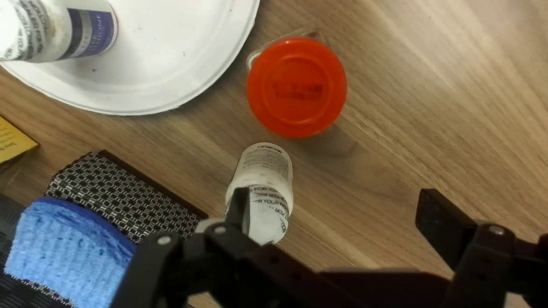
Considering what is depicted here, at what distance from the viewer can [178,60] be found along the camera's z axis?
0.232 m

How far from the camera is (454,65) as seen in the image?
231mm

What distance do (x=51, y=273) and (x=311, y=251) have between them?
0.688ft

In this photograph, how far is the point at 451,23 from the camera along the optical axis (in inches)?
8.66

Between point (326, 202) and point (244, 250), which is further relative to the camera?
point (326, 202)

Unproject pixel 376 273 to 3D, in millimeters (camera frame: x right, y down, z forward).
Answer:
(31, 36, 95)

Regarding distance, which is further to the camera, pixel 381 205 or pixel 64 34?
pixel 381 205

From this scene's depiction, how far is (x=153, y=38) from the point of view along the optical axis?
0.232 m

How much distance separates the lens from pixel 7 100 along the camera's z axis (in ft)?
0.847

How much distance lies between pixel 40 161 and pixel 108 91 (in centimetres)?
11.0

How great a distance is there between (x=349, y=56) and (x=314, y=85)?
11.3cm

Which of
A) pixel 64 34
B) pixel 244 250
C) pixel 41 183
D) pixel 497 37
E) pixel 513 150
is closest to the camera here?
pixel 244 250

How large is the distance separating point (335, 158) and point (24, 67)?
24.3cm

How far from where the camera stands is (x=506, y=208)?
275 millimetres

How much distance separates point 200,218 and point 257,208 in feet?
0.345

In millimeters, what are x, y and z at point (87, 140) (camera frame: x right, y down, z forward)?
(-160, -13, 269)

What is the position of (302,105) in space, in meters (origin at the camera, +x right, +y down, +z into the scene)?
(0.012, -0.022, 0.138)

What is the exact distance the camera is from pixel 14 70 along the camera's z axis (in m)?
0.225

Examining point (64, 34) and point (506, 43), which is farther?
point (506, 43)

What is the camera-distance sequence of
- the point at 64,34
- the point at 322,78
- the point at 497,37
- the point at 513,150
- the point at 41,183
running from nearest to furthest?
the point at 322,78 < the point at 64,34 < the point at 497,37 < the point at 513,150 < the point at 41,183

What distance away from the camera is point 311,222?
0.954 feet

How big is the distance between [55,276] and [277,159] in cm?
17.8

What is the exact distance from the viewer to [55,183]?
21.6 centimetres
